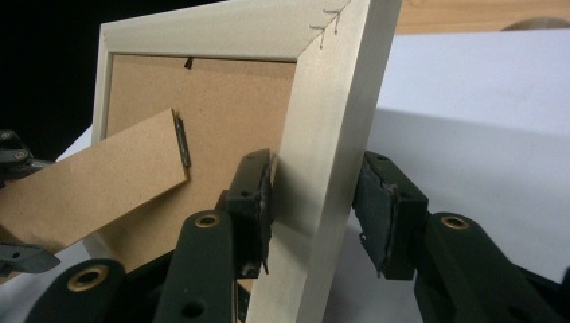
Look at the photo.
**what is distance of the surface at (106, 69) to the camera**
25.1 cm

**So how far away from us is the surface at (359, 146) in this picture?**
9.0 cm

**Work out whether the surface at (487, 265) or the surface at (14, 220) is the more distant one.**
The surface at (14, 220)

